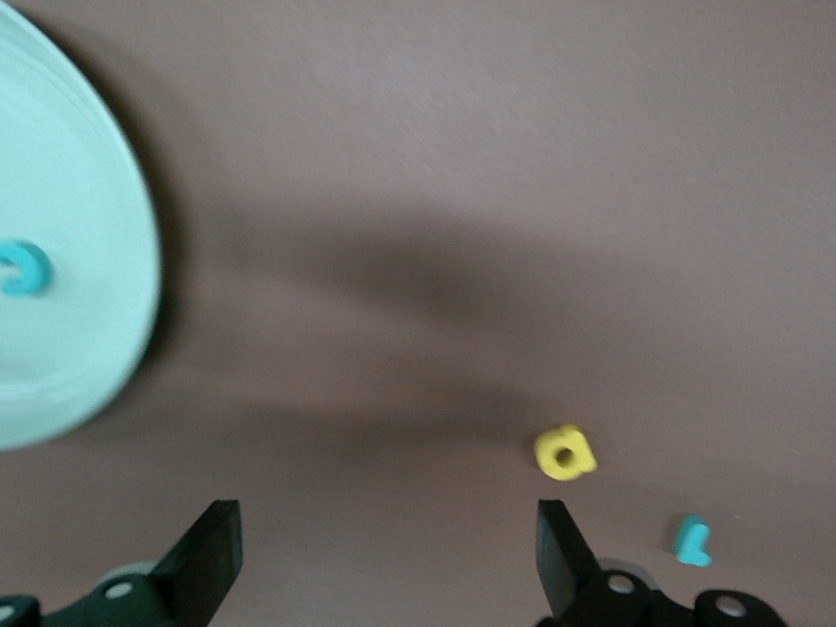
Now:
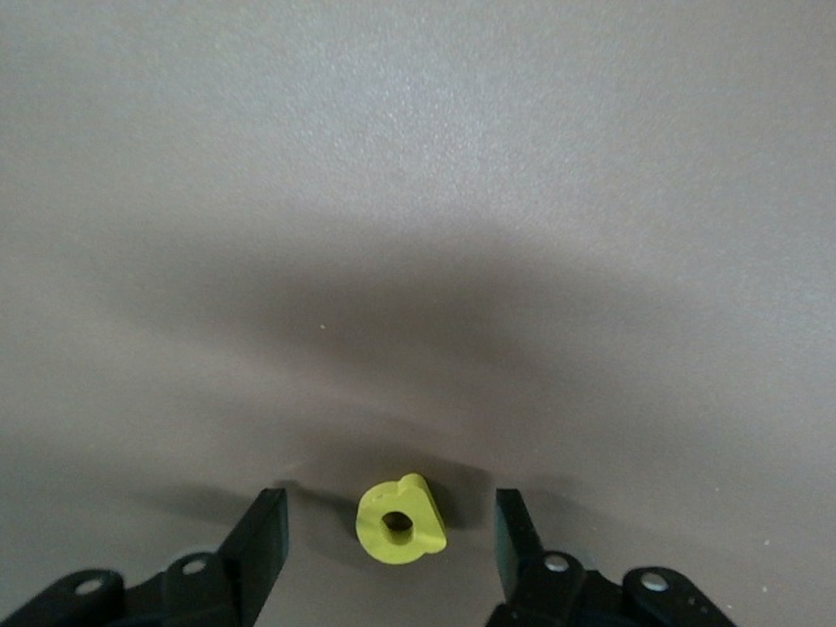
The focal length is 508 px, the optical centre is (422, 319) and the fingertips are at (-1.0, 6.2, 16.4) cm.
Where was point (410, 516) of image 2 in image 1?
[573, 450]
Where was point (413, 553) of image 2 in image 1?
[575, 473]
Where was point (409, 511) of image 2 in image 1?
[573, 447]
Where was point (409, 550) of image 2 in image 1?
[572, 472]
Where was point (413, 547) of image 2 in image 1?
[575, 470]
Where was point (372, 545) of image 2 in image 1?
[549, 469]
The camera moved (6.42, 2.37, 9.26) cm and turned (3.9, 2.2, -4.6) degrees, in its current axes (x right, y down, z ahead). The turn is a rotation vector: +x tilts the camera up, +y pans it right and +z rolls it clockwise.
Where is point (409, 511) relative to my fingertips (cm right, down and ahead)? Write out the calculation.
In image 1: (573, 447)
Lens distortion: small
With the camera's turn undone = (573, 447) rotated by (-3.9, -2.2, 4.6) degrees = (543, 494)
Parallax in x = 543 - 409 = 134 px
Pixels from centre = 543 - 422 = 121 px
Depth = (focal length * move right - pixels from centre * move ahead) / parallax = (508 * 6.42 - 121 * 9.26) / 134 = (3261.36 - 1120.46) / 134 = 2140.9 / 134 = 16.0 cm
Right of the camera = (x - centre x) * depth / focal length = (409 - 422) * 16.0 / 508 = -0.4 cm
Down from the camera = (y - centre y) * depth / focal length = (511 - 319) * 16.0 / 508 = 6.0 cm
Offset = (right, down, depth) - fingertips = (-0.4, 6.0, 16.0) - (-1.0, 6.2, 16.4) = (0.6, -0.2, -0.4) cm
Would the fingertips close on that exact spot? yes
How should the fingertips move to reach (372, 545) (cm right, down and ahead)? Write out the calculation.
In image 1: (549, 469)
Lens distortion: small
With the camera's turn undone = (549, 469) rotated by (-3.9, -2.2, 4.6) degrees = (517, 515)
Parallax in x = 517 - 372 = 145 px
Pixels from centre = 517 - 422 = 95 px
Depth = (focal length * move right - pixels from centre * move ahead) / parallax = (508 * 6.42 - 95 * 9.26) / 145 = (3261.36 - 879.7) / 145 = 2381.66 / 145 = 16.4 cm
Right of the camera = (x - centre x) * depth / focal length = (372 - 422) * 16.4 / 508 = -1.6 cm
Down from the camera = (y - centre y) * depth / focal length = (545 - 319) * 16.4 / 508 = 7.3 cm
Offset = (right, down, depth) - fingertips = (-1.6, 7.3, 16.4) - (-1.0, 6.2, 16.4) = (-0.6, 1.1, 0.0) cm
Would the fingertips close on that exact spot? maybe
